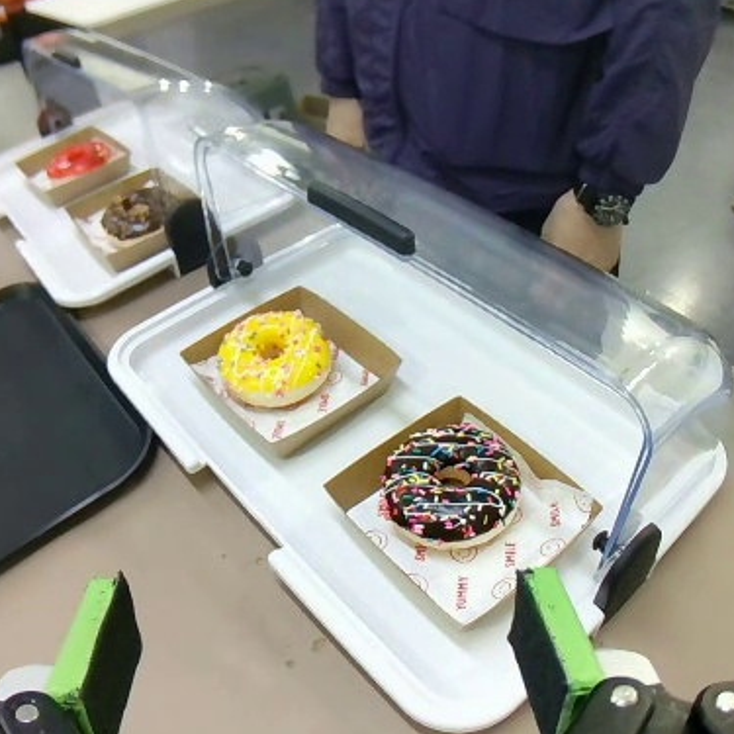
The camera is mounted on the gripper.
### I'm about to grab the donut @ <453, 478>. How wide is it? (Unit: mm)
91 millimeters

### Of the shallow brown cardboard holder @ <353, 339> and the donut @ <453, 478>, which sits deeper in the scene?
the shallow brown cardboard holder

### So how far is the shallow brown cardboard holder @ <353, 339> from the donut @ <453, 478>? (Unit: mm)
180 millimeters

